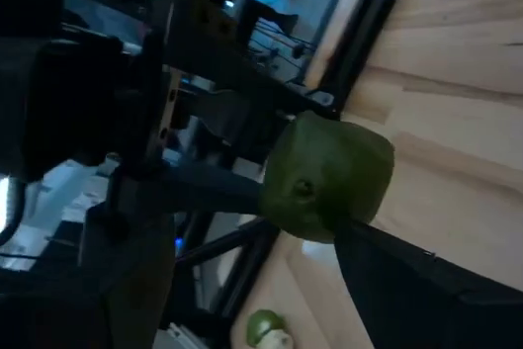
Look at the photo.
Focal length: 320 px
Before I pick it up, is the green fruit at column 331, row 157 wider than 70mm? (Y/N) -> N
Along the viewing direction, how far away is the green fruit at column 331, row 157, in mm? -> I'd estimate 120mm.
